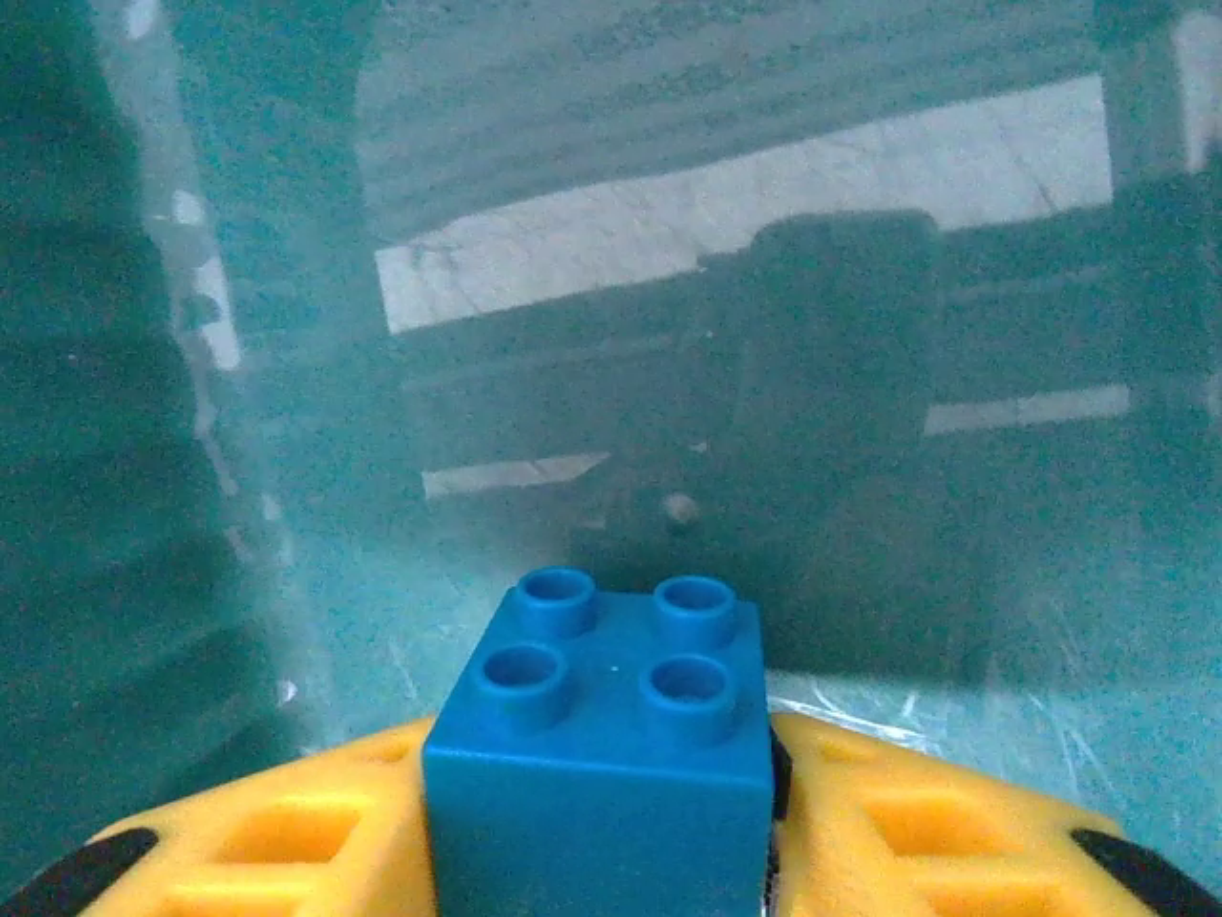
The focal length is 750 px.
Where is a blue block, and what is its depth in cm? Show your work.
Location: (600, 759)
Edge pixels: (426, 742), (768, 742)
Size in the image = 768 − 426 = 342 px
True size ≈ 3.2 cm
Depth = focal length × true size / size in the image = 750 × 3.2 / 342 = 7.0 cm
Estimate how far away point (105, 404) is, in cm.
10.1
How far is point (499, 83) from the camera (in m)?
0.098
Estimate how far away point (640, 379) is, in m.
0.102
